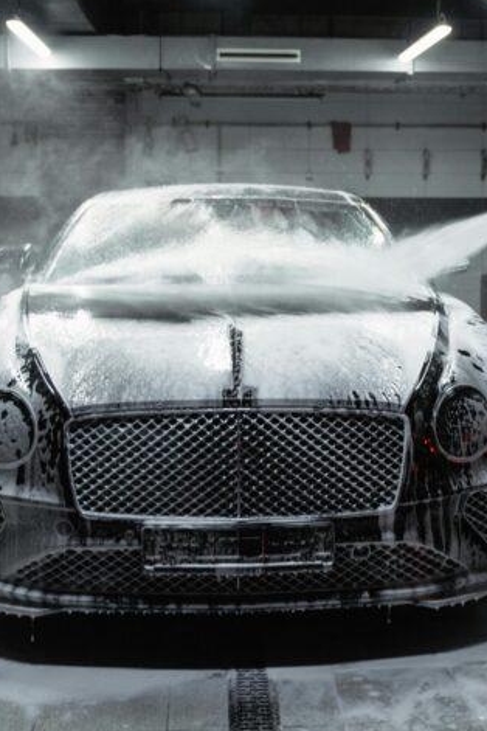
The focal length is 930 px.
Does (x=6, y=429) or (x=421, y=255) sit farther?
(x=421, y=255)

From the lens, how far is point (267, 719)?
2848 millimetres

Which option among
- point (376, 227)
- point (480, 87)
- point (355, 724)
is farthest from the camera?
point (480, 87)

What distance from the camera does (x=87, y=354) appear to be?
3124 millimetres

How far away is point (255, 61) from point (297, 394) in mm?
7078

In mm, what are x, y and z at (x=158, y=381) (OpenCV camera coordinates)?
(-268, 45, 3002)

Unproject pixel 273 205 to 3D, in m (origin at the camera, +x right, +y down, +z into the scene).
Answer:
(0.15, -0.81, 4.67)

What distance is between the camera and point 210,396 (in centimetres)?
295

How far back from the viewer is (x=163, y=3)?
10.7m

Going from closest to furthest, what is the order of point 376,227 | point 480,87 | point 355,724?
point 355,724, point 376,227, point 480,87

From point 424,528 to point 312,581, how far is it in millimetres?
390

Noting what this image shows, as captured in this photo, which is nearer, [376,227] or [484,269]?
[376,227]

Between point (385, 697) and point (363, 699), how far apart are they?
7 centimetres

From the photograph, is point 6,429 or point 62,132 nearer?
point 6,429

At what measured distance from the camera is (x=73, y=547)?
2.94 m

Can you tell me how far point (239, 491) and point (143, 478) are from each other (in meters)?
0.30

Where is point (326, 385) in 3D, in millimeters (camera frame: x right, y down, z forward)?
(267, 61, 2995)

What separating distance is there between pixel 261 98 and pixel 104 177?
6.98 feet

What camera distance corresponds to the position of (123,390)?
2983 mm

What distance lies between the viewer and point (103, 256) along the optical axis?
14.4ft

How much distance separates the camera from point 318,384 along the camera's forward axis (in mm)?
2995

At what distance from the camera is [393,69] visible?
30.2ft

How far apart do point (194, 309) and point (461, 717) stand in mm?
1626
